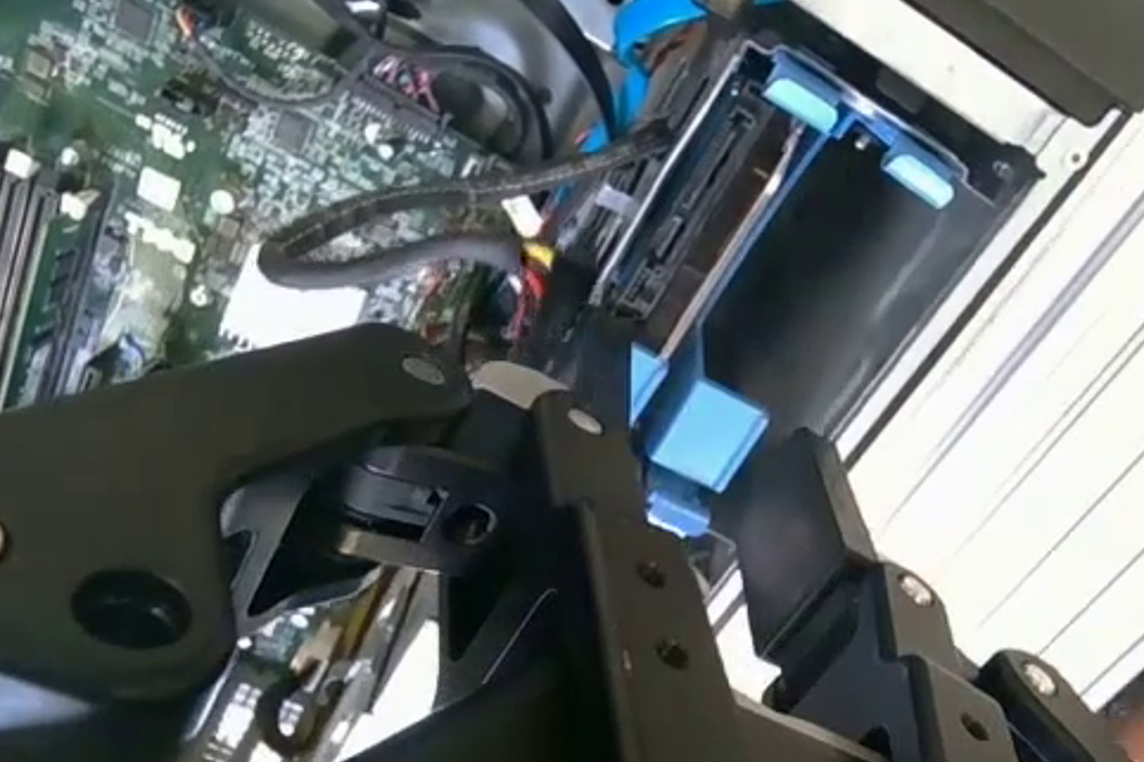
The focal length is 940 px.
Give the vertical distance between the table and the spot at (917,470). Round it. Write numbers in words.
zero centimetres
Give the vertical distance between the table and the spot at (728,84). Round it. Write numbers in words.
fourteen centimetres
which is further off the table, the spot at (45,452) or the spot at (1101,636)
the spot at (45,452)
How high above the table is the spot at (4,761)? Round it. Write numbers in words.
thirty-two centimetres
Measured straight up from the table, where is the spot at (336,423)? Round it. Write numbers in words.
twenty-eight centimetres
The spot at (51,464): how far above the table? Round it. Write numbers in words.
thirty centimetres
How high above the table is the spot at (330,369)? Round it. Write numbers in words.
twenty-seven centimetres
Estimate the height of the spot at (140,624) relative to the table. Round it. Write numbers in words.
thirty-one centimetres
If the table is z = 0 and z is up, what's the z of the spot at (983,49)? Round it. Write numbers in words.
seventeen centimetres
